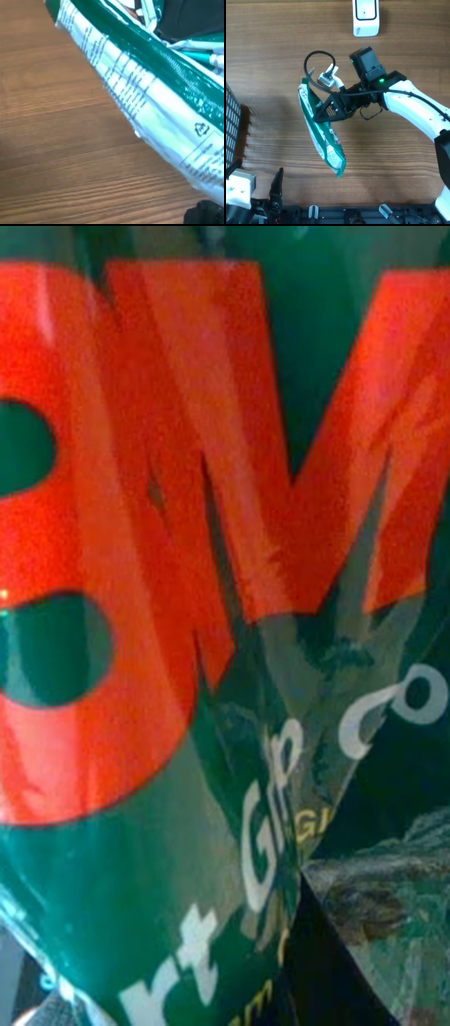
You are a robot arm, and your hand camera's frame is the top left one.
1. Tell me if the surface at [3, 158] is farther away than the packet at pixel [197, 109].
yes
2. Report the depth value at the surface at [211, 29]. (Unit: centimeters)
It's about 22.4 cm away.
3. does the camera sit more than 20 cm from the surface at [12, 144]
yes
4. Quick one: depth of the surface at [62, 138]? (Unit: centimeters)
Roughly 43.9 cm from the viewpoint.
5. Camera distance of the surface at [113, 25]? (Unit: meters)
0.229 m.
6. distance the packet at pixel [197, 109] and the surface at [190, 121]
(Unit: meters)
roughly 0.008 m
